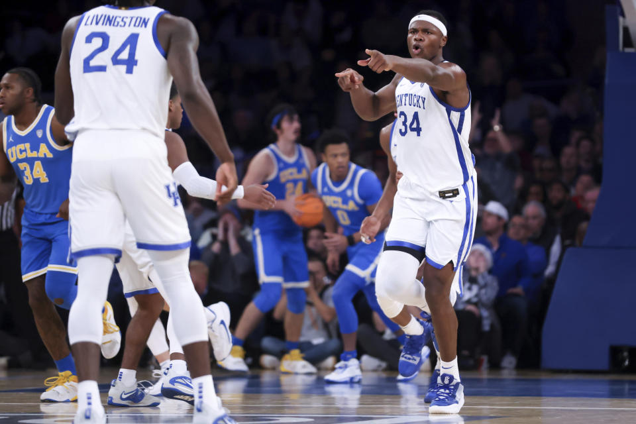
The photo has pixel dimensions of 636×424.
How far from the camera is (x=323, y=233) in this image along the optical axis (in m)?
21.1

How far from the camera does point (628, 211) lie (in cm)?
1755

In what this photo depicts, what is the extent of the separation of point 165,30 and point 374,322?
38.1 feet

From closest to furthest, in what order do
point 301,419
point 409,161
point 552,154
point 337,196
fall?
point 301,419 → point 409,161 → point 337,196 → point 552,154

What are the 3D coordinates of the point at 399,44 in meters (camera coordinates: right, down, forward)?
(1.19, -2.46, 27.67)

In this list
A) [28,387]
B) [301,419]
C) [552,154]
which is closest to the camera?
[301,419]

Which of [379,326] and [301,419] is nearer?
[301,419]

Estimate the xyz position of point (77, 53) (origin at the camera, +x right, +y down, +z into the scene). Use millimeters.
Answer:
(-1100, -722, 8648)

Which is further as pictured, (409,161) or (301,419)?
(409,161)

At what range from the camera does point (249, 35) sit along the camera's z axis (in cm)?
2864

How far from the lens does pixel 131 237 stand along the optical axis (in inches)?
450

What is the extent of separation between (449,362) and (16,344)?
32.4ft

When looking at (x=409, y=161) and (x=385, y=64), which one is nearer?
(x=385, y=64)

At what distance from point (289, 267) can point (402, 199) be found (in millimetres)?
7726

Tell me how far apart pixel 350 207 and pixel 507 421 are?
8.84 meters

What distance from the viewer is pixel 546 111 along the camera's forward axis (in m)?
24.8

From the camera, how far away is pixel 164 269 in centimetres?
844

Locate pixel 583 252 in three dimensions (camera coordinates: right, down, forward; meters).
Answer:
(2.52, 0.39, 17.95)

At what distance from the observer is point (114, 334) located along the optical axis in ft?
42.1

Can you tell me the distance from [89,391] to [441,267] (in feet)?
11.3

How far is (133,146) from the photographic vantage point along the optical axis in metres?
8.32

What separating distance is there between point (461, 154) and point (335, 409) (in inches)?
67.7

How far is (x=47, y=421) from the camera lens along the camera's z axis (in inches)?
383
